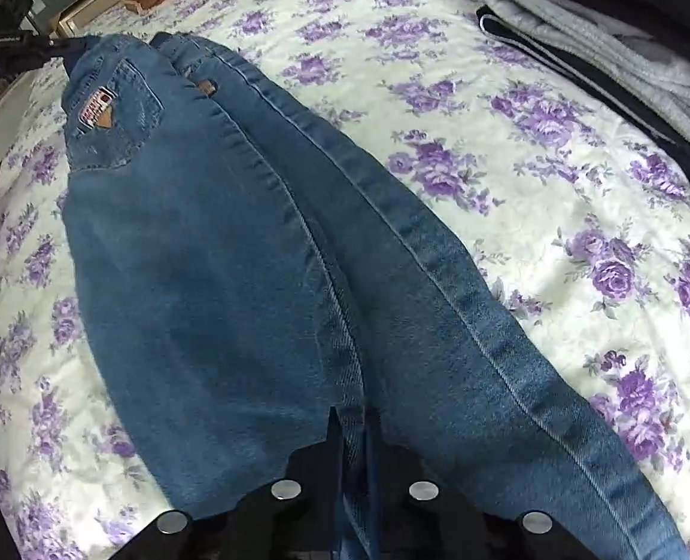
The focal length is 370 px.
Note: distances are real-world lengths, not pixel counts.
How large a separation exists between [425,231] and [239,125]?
157 millimetres

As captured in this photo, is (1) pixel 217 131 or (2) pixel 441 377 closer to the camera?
(2) pixel 441 377

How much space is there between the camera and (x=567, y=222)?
160 millimetres

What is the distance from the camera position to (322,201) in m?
0.186

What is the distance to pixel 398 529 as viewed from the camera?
0.063 m

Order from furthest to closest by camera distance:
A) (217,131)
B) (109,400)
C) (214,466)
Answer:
1. (217,131)
2. (109,400)
3. (214,466)

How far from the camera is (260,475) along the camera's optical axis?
0.130 metres

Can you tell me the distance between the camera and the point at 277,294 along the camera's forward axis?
0.166 metres

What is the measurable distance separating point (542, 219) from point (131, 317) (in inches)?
8.60

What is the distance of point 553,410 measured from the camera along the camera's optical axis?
122mm

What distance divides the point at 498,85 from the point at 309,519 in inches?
10.58

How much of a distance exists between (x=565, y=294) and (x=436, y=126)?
0.123m

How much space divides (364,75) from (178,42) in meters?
0.241

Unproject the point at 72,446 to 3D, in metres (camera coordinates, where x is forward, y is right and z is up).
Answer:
(0.155, -0.162, -0.091)

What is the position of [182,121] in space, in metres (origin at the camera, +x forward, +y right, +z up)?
(0.246, -0.124, 0.126)

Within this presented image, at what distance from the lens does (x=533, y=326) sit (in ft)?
0.468

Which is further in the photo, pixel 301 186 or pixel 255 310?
pixel 301 186

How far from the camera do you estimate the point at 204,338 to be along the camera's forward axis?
163mm

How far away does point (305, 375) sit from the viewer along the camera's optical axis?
147 mm

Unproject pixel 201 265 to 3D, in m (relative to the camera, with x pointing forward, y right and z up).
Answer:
(0.183, -0.075, 0.009)

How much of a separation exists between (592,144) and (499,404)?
6.76 inches

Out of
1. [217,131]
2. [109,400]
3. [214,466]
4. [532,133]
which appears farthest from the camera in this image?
[217,131]

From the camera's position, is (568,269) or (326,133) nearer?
(568,269)
